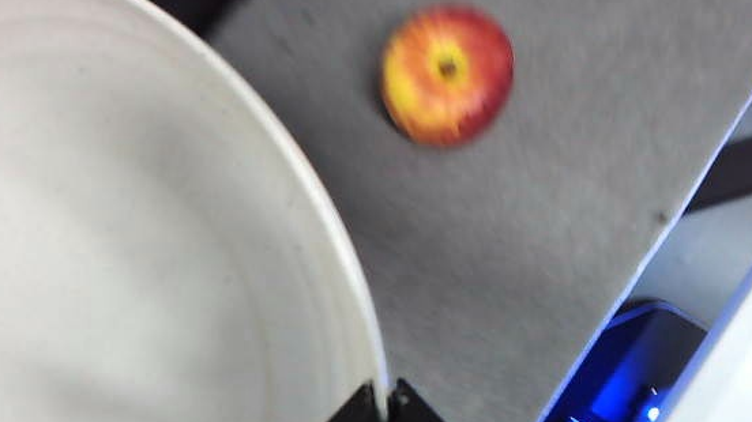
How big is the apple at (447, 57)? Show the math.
Physical size ≈ 7.3 cm
Edges: (447, 4), (447, 144)
Size in the image = 144 − 4 = 140 px
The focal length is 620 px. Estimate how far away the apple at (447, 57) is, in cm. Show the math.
Depth = focal length × physical size / size in the image = 620 × 7.3 / 140 = 32.3 cm
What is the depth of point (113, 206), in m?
0.168
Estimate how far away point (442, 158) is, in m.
0.368
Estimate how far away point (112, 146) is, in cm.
16.0
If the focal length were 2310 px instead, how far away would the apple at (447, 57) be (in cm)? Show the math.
Depth = focal length × physical size / size in the image = 2310 × 7.3 / 140 = 120.5 cm
